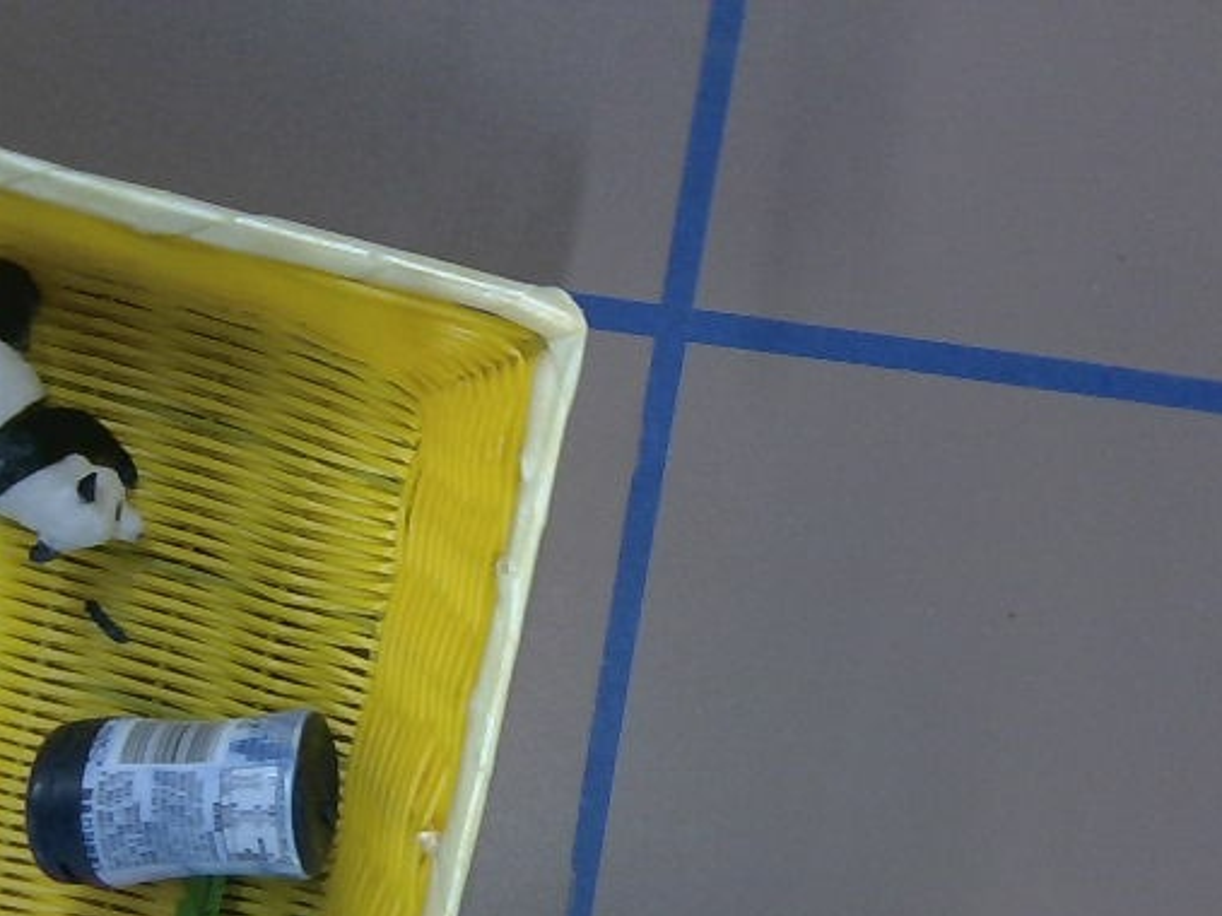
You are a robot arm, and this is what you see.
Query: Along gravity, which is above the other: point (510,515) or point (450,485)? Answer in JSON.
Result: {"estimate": "point (510,515)"}
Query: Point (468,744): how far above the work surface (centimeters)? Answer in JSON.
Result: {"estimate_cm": 7.0}
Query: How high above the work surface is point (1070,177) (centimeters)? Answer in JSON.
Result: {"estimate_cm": 0.0}
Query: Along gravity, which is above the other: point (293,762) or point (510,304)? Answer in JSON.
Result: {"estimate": "point (510,304)"}
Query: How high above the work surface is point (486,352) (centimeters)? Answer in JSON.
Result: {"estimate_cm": 5.9}
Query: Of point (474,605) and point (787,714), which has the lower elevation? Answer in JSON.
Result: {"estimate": "point (787,714)"}
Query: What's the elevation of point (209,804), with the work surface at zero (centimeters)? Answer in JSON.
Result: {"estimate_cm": 5.4}
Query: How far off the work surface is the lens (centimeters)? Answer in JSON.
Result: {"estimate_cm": 34.6}
